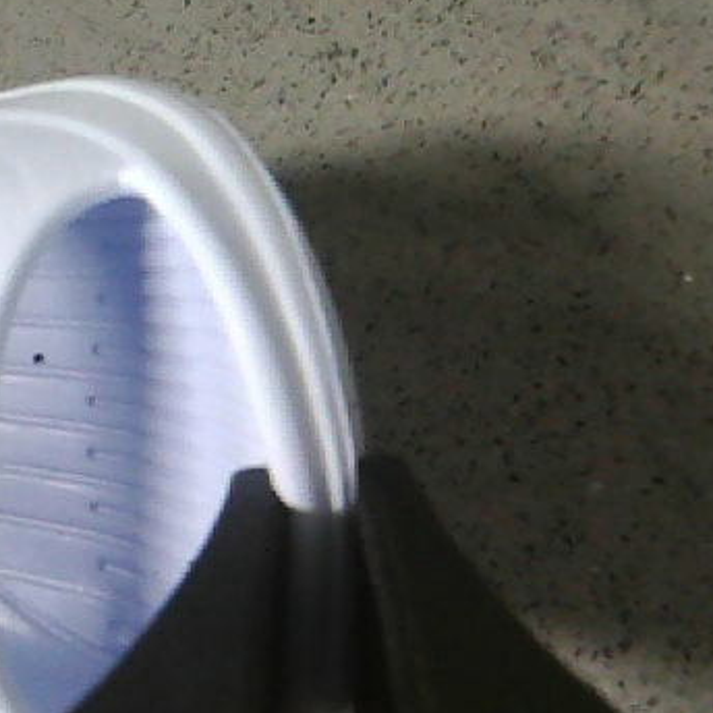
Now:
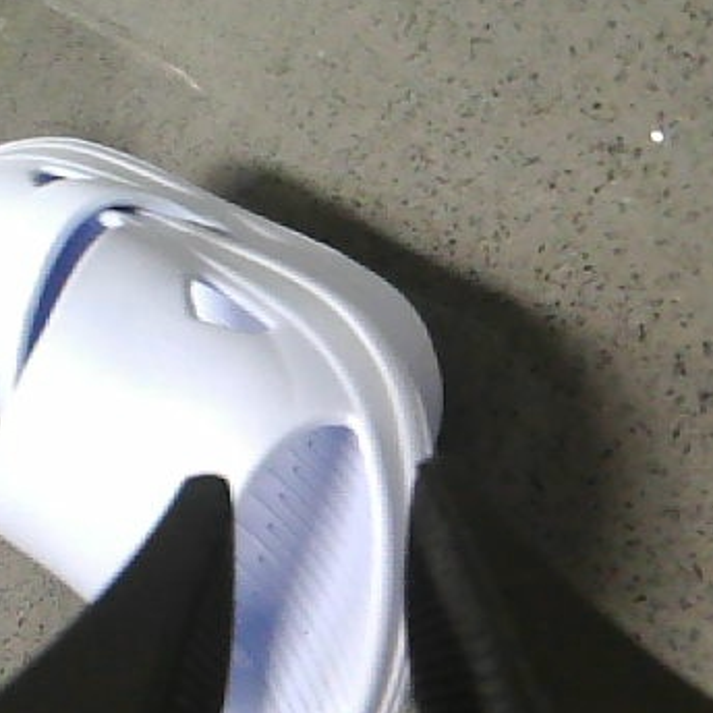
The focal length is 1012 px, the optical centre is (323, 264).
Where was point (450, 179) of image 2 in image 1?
hidden
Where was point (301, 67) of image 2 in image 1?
[14, 51]
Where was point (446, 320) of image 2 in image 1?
hidden
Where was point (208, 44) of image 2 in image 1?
out of view
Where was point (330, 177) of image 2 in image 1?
hidden
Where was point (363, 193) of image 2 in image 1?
hidden
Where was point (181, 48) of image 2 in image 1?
out of view
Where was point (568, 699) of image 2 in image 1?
on the gripper
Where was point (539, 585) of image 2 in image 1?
on the gripper
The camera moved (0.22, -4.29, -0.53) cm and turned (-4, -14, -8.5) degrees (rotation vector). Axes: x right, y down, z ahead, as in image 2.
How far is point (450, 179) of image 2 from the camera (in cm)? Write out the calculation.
Match in image 1: hidden, so can't triangulate
Depth by eye ≈ 33.6 cm
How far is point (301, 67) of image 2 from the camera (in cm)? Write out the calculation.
Match in image 1: (14, 51)
Lens distortion: small
Without the rotation = (14, 51) rotated by (4, 14, 8.5) degrees = (305, -39)
Parallax in y = -39 - 67 = -106 px
Pixels from centre = -39 - 264 = -303 px
Depth = (focal length × move down - pixels from centre × move ahead) / parallax = (1012 × (-4.29) - (-303) × (-0.53)) / (-106) = (-4341.48 - 160.59) / (-106) = -4502.07 / (-106) = 42.5 cm
